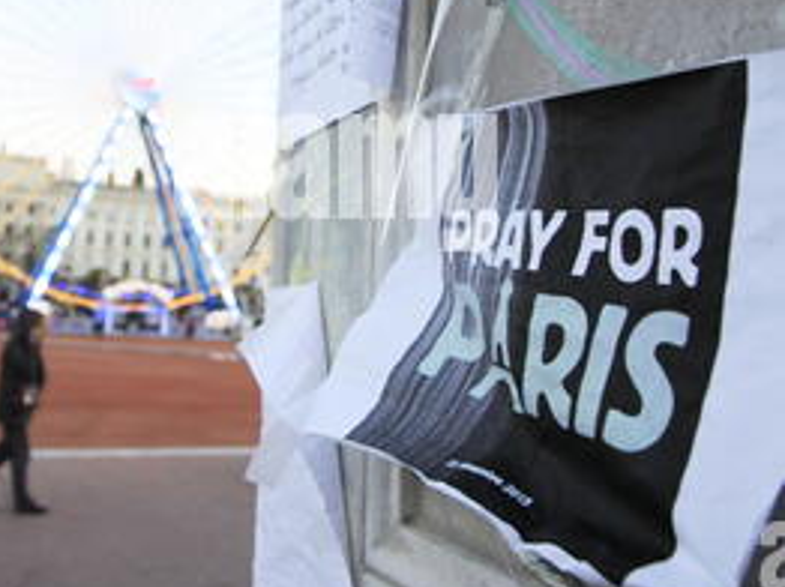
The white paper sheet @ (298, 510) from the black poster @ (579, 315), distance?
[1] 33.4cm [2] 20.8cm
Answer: [1] 33.4cm
